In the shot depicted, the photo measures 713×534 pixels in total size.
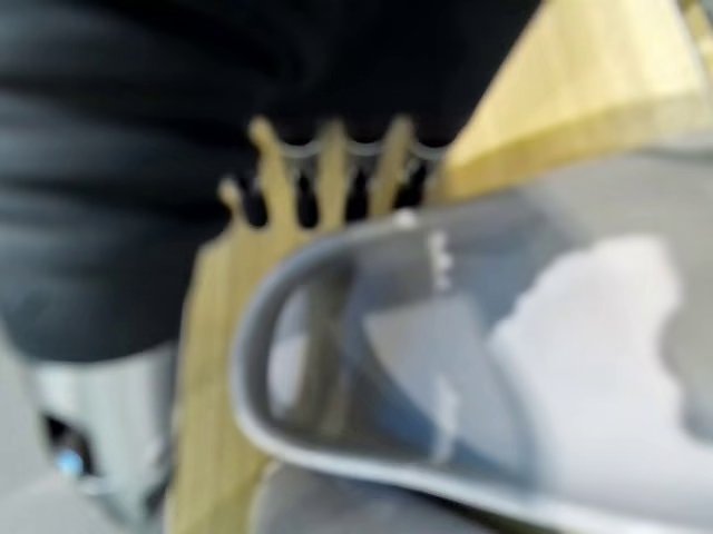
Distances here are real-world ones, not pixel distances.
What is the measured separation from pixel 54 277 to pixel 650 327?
0.602 feet

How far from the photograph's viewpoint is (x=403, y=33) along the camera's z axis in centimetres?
6.2

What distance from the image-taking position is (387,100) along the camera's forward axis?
73 millimetres

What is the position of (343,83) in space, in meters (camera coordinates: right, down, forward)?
(0.001, -0.038, 0.067)

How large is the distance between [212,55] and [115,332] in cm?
7.2

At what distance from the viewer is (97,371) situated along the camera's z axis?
0.331 ft

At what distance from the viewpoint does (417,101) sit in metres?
0.074

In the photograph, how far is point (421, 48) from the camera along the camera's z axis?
6.4 centimetres

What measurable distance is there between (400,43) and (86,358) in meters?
0.105

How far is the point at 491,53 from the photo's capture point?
0.075 meters

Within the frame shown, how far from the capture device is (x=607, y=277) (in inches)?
5.40

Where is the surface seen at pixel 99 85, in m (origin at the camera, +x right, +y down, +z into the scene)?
(-0.033, -0.028, 0.049)

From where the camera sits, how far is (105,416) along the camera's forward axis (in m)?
0.124

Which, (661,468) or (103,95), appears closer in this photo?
(103,95)

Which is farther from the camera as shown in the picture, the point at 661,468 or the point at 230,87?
the point at 661,468

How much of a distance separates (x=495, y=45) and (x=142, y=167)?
74 millimetres

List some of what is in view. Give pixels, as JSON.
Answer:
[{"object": "wooden shelf", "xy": [579, 78]}]

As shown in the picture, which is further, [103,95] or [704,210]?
[704,210]
